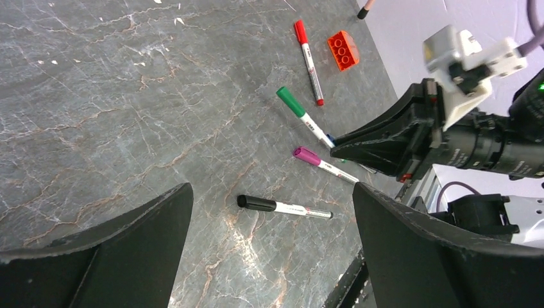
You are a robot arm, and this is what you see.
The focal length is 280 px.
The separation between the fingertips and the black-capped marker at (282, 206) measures 14 cm.
